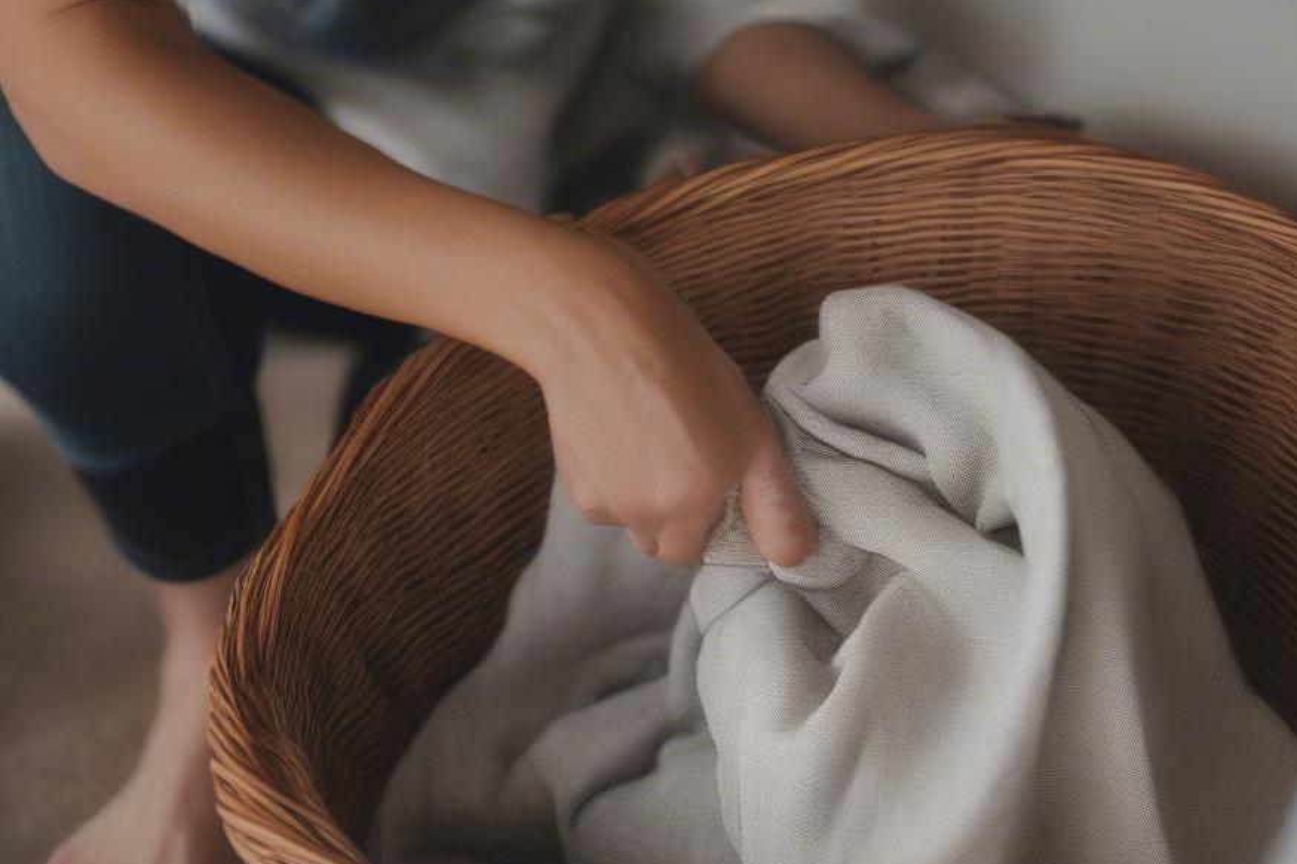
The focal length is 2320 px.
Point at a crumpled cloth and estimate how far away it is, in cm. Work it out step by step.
Pixel: (867, 719)
Opposite edges: (373, 833), (1223, 643)
Apparent size = sqrt((1223 - 373)**2 + (833 - 643)**2) = 871 px
Actual size ~ 38.5 cm
Depth = focal length * actual size / apparent size = 2320 * 38.5 / 871 = 102.5 cm
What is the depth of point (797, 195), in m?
1.177
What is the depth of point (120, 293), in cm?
113.8
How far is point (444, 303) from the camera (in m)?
0.993
